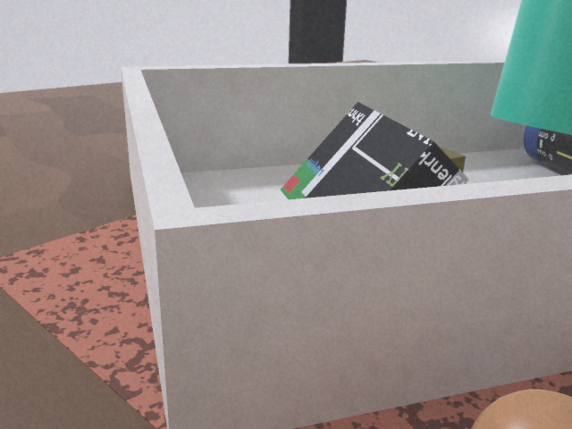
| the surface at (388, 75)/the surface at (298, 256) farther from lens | the surface at (388, 75) |
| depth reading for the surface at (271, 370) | 17 centimetres |
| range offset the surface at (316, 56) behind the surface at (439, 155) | 302 centimetres |
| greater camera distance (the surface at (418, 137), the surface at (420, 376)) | the surface at (418, 137) |
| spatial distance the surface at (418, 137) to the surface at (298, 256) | 10 centimetres |
